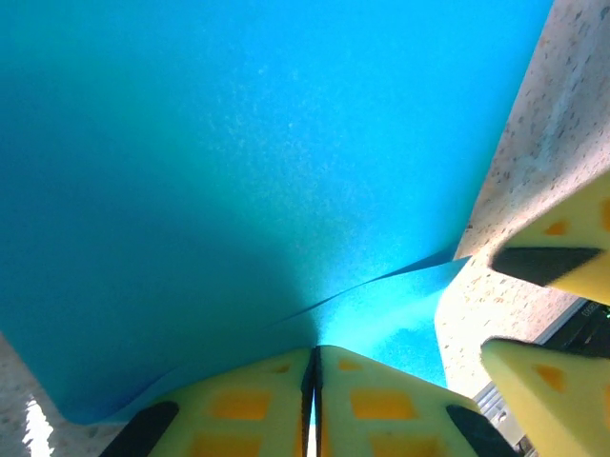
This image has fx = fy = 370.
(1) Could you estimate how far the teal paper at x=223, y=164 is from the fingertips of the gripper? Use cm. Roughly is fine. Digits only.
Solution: 6
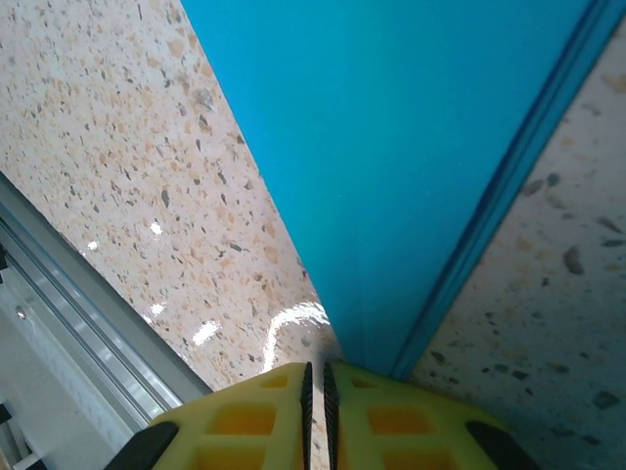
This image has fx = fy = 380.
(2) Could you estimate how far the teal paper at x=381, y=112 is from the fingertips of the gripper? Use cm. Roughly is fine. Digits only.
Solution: 6
